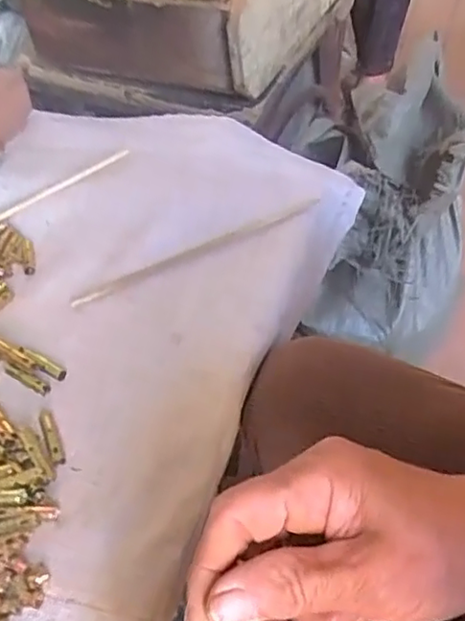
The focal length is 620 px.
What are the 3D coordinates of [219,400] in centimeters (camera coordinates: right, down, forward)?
(-0.9, 5.9, 40.1)

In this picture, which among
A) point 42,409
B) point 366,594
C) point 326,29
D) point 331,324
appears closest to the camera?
point 366,594

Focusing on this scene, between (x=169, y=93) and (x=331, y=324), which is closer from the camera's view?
(x=331, y=324)

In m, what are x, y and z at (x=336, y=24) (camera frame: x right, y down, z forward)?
(0.186, -0.509, 1.145)

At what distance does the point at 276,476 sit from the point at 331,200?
369 mm

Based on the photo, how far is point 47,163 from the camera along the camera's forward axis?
597 millimetres

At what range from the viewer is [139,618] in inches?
12.75

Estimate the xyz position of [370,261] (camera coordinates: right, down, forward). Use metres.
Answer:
(0.173, -0.060, 0.782)

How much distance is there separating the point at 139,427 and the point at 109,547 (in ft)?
0.259

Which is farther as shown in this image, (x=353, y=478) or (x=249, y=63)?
(x=249, y=63)

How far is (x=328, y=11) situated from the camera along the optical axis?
1091 millimetres

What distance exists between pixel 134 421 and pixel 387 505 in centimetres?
21.9

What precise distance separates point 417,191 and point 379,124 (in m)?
0.100

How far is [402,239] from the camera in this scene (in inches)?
29.98

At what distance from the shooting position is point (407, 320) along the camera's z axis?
858 millimetres

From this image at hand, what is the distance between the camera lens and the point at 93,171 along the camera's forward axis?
21.99 inches

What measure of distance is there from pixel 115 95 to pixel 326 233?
0.569 m

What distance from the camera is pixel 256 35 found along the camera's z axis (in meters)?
0.863

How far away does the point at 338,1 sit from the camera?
3.686ft

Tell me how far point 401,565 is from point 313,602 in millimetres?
34

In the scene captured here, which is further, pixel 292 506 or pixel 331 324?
pixel 331 324

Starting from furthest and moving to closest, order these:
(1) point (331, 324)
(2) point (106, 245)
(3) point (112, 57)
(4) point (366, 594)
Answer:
(3) point (112, 57) → (1) point (331, 324) → (2) point (106, 245) → (4) point (366, 594)

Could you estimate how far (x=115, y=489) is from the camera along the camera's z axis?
0.373 m
